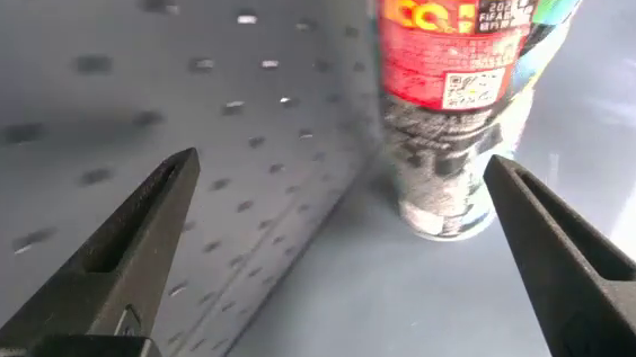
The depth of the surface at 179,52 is 12.8 cm.
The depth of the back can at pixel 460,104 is 12.2 cm.
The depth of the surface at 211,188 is 17.2 cm.
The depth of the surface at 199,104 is 14.4 cm.
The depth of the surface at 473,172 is 16.0 cm.
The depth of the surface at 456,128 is 13.2 cm.
